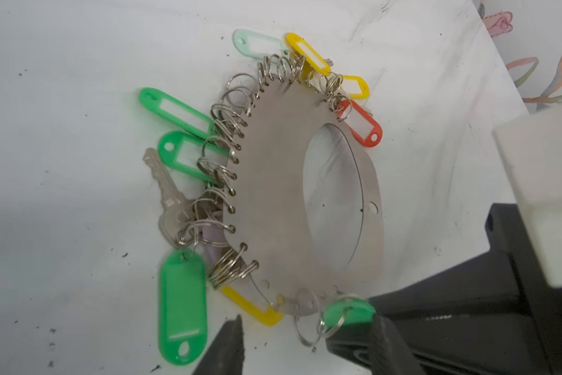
In the pointing direction, the distance still to close between the jaws and the green tag at column 182, row 275 is 67 millimeters.
With respect to the gripper tips, the lateral displacement of the green tag at column 182, row 275 is 62 millimeters left.
